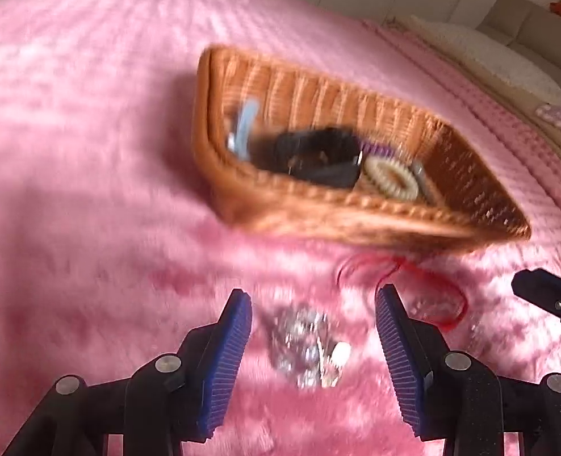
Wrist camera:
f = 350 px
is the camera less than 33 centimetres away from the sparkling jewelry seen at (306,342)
Yes.
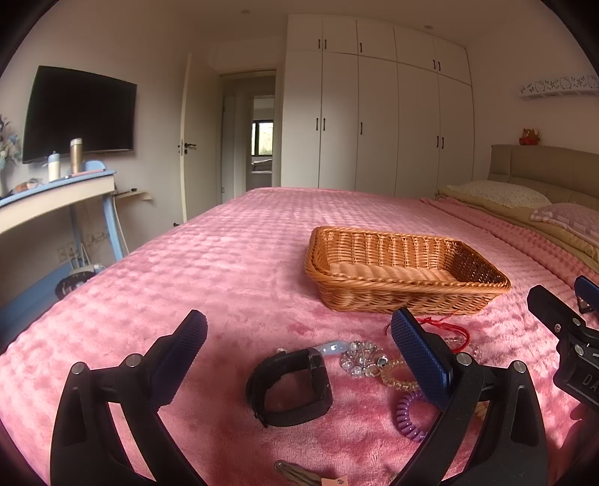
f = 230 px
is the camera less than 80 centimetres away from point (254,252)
Yes.
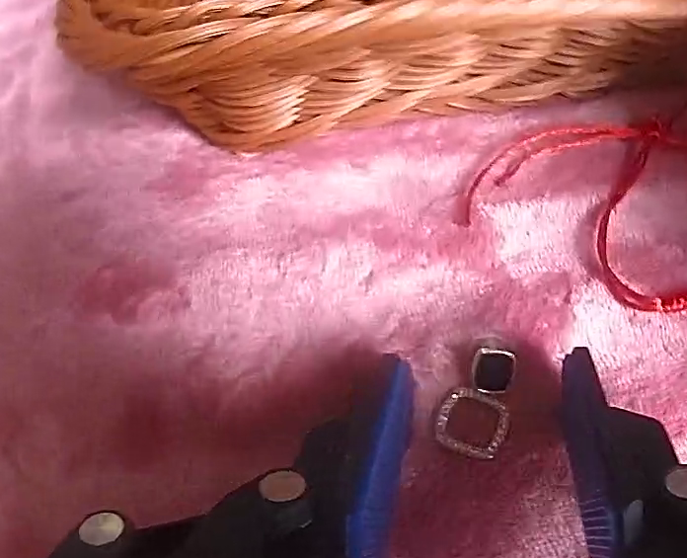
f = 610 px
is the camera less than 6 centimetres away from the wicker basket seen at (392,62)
No.
